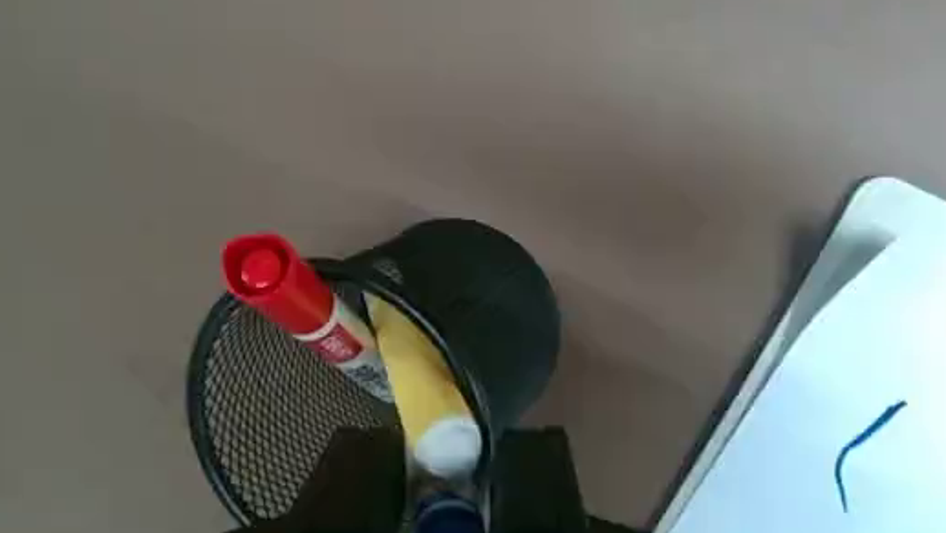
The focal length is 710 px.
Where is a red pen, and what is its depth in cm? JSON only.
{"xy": [264, 270], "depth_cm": 14.7}
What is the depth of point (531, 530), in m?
0.110
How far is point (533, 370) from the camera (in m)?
0.240
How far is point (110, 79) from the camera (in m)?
0.305
